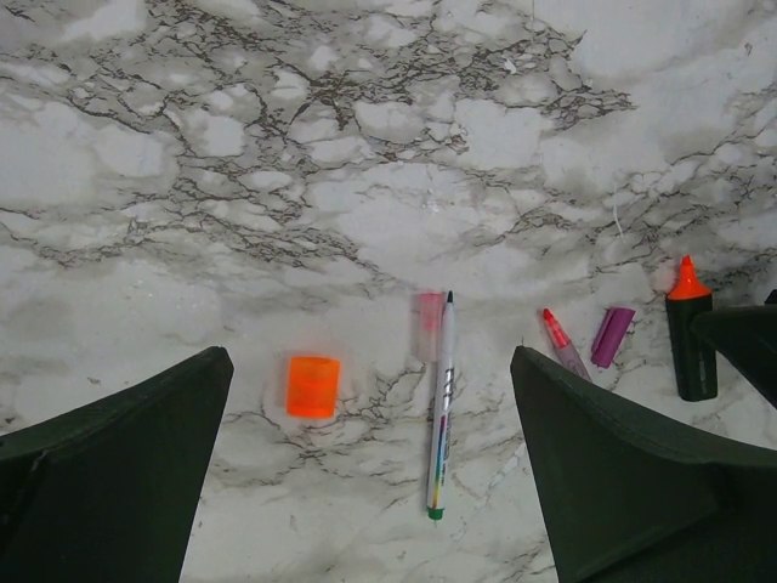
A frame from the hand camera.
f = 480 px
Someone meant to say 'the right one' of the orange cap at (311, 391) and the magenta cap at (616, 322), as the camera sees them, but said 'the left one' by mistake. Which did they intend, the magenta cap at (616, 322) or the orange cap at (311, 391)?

the magenta cap

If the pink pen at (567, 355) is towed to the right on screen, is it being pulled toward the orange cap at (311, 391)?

no

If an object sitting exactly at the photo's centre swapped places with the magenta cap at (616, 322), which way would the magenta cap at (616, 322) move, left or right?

left

